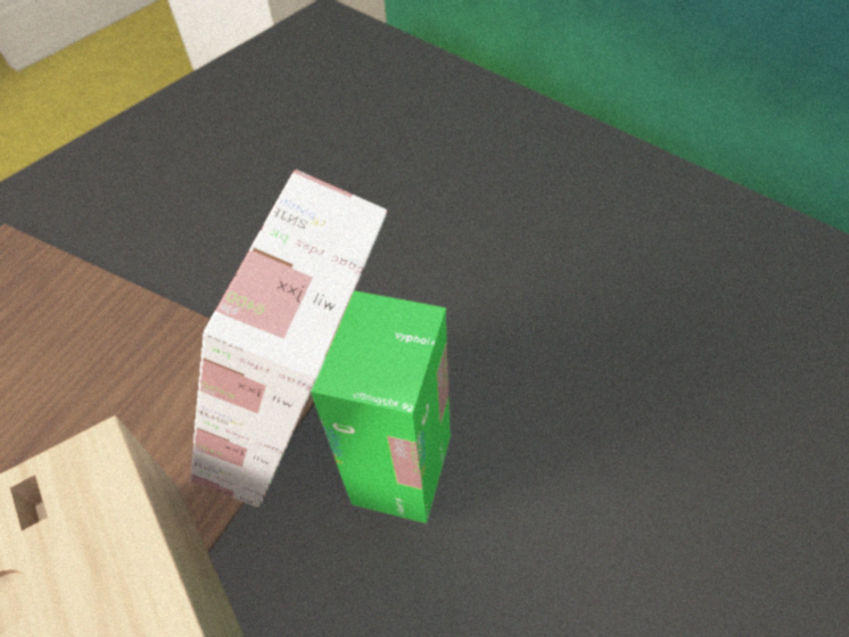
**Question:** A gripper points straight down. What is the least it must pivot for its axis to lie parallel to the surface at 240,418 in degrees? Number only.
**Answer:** 0

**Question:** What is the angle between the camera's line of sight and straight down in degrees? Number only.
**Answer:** 36

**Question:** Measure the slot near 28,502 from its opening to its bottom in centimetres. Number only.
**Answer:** 1.8

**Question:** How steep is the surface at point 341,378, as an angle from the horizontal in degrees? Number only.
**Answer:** 0

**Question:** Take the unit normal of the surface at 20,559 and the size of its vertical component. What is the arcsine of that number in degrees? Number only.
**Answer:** 90

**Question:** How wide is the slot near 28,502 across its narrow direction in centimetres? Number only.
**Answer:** 0.9

